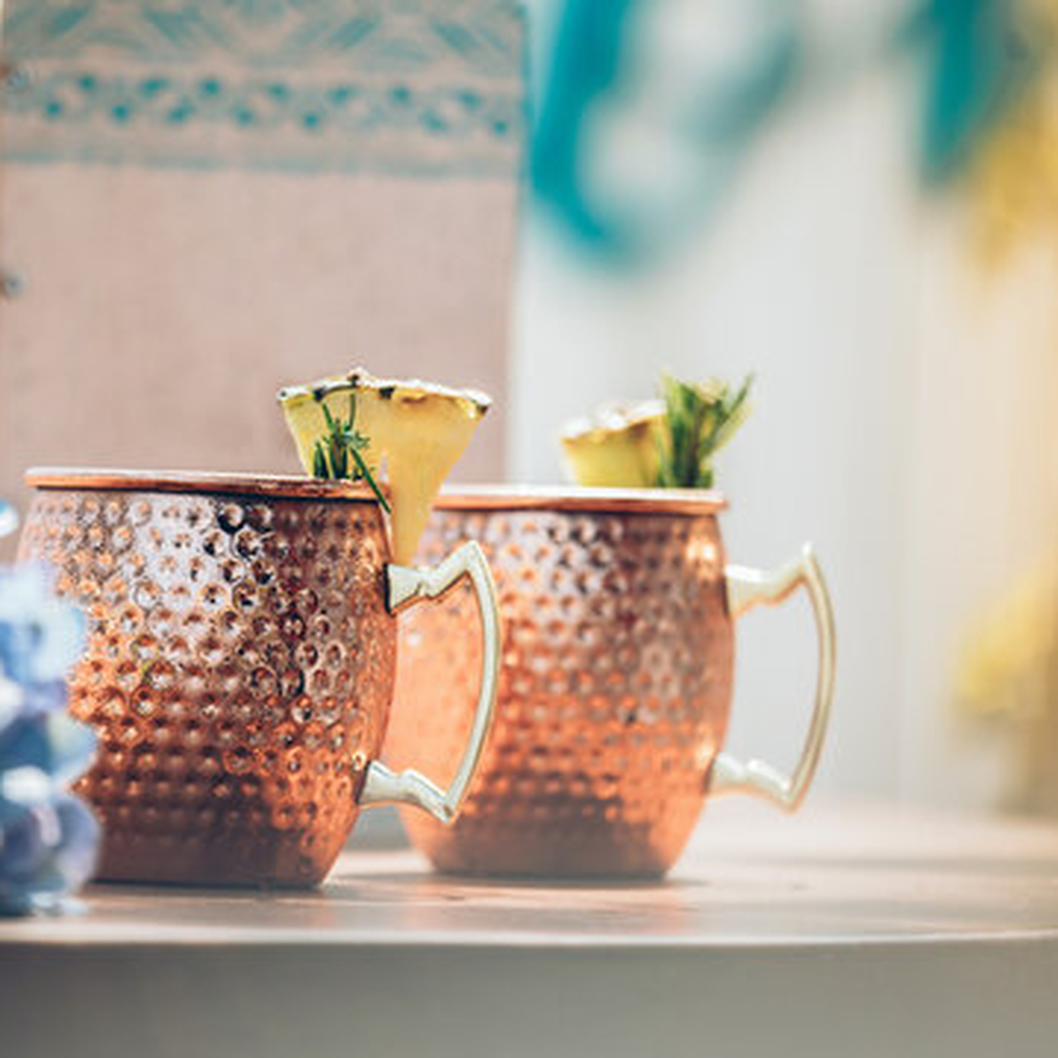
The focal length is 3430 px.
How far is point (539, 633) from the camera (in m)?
0.849
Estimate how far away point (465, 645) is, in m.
0.851
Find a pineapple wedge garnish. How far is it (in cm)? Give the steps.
Pixel: (392, 439)
Edges: (280, 392), (451, 468)
Span in the image = √((451 - 280)² + (468 - 392)²) = 187 px
Real span ≈ 4.4 cm
Distance from the camera = focal length × real span / span in the image = 3430 × 4.4 / 187 = 80.7 cm
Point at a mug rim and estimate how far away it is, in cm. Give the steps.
Pixel: (198, 483)
Edges: (22, 477), (371, 492)
Span in the image = √((371 - 22)² + (492 - 477)²) = 349 px
Real span ≈ 8.0 cm
Distance from the camera = focal length × real span / span in the image = 3430 × 8.0 / 349 = 78.6 cm
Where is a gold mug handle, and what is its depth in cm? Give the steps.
Pixel: (483, 715)
Edges: (424, 809), (462, 545)
Span in the image = √((462 - 424)² + (809 - 545)²) = 267 px
Real span ≈ 6.2 cm
Distance from the camera = focal length × real span / span in the image = 3430 × 6.2 / 267 = 79.6 cm
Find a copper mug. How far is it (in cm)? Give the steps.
Pixel: (245, 665)
Edges: (133, 477), (339, 853)
Span in the image = √((339 - 133)² + (853 - 477)²) = 429 px
Real span ≈ 9.8 cm
Distance from the camera = focal length × real span / span in the image = 3430 × 9.8 / 429 = 78.4 cm
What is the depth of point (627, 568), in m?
0.854
